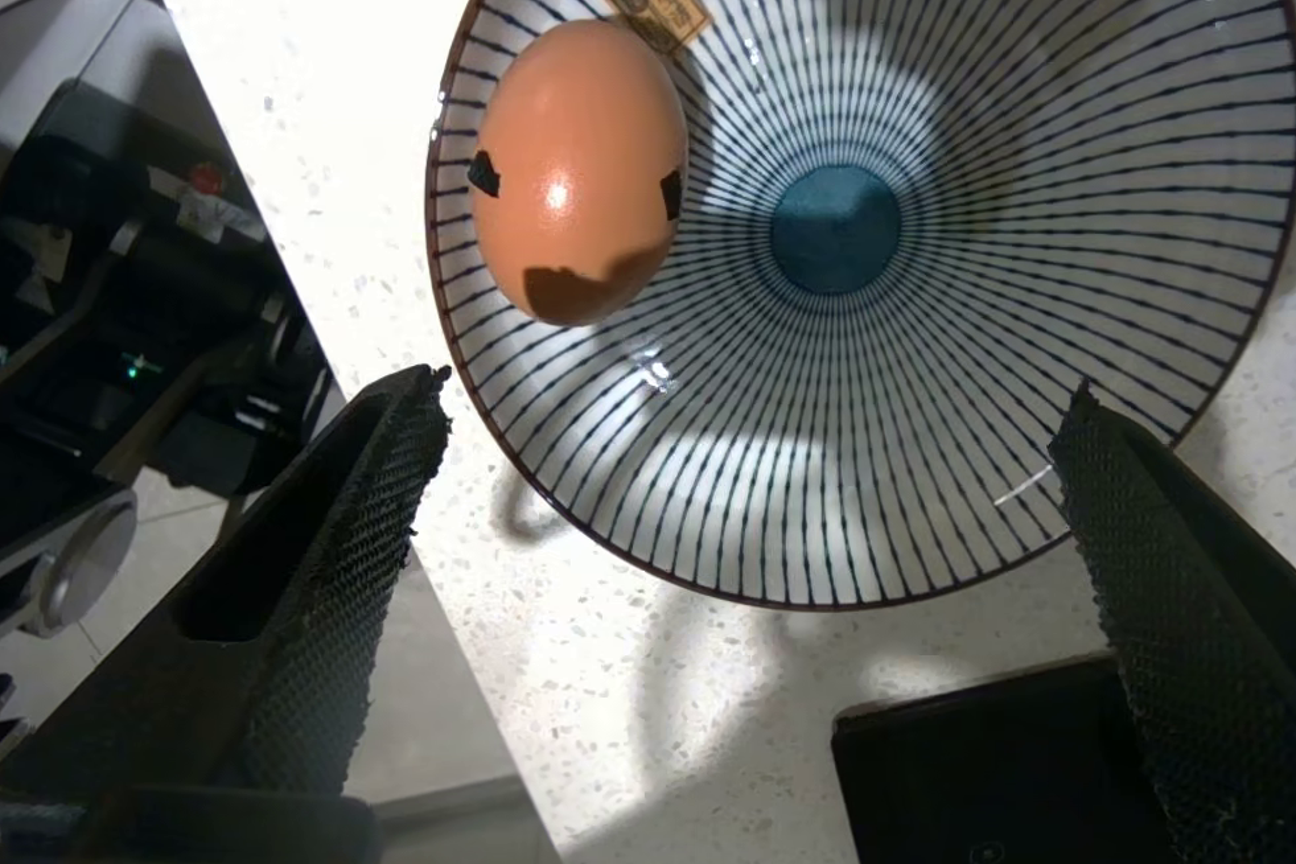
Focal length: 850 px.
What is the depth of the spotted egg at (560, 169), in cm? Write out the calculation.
Real span ≈ 3.9 cm
Opposite edges: (472, 159), (681, 185)
Apparent span = √((681 - 472)² + (185 - 159)²) = 211 px
Distance from the camera = focal length × real span / apparent span = 850 × 3.9 / 211 = 15.7 cm
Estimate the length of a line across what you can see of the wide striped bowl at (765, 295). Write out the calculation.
Real span ≈ 18.0 cm
Opposite edges: (433, 295), (1270, 295)
Apparent span = 1270 - 433 = 837 px
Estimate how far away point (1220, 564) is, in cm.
9.1
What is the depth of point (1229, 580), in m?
0.090
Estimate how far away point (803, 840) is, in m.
0.284
